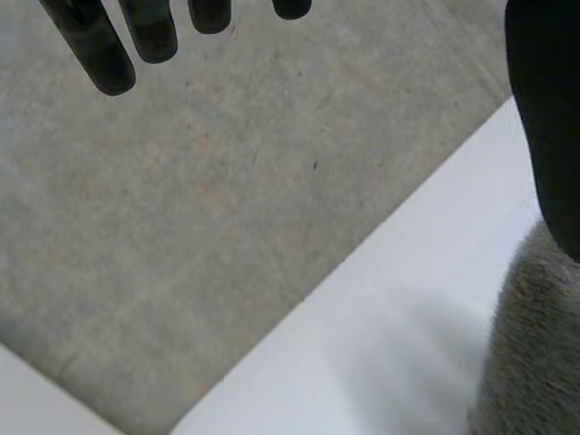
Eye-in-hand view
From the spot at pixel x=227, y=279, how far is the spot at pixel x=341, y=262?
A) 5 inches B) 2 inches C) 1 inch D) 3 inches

A

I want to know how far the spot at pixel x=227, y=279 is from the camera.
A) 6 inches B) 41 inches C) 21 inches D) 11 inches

C

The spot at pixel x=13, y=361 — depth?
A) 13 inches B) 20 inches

B

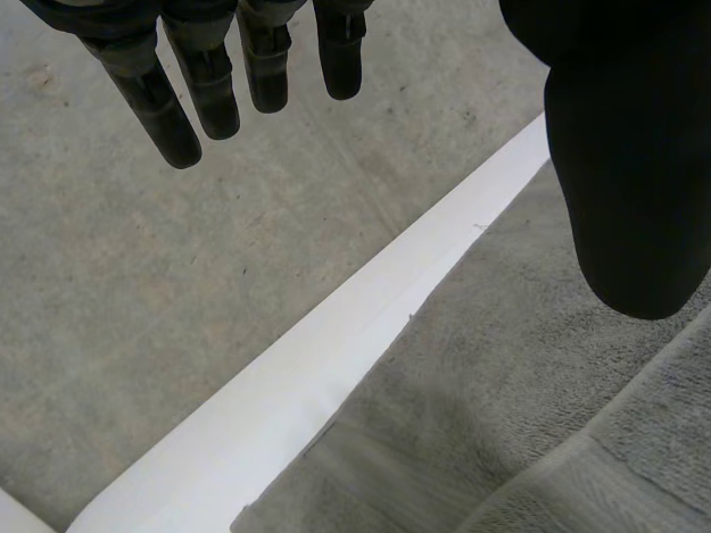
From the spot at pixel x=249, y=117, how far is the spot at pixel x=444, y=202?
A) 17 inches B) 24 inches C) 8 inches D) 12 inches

D

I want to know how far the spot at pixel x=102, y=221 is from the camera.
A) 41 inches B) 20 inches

B

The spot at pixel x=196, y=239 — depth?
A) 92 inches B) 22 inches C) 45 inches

B

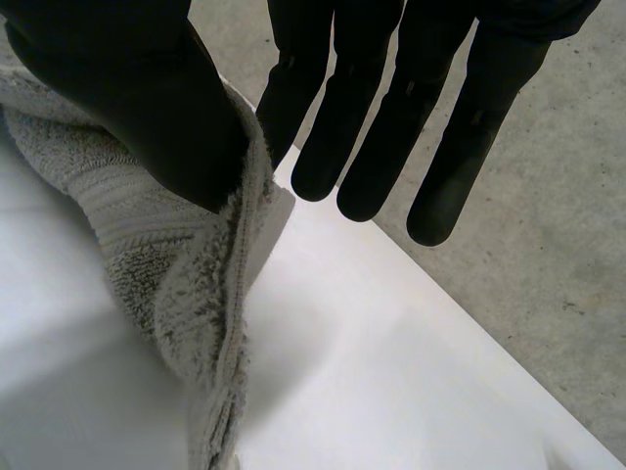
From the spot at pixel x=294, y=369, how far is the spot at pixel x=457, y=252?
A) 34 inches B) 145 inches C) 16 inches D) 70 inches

C

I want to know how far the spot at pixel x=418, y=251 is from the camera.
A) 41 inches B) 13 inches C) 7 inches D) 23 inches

D

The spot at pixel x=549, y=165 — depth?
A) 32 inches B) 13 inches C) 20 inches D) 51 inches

C

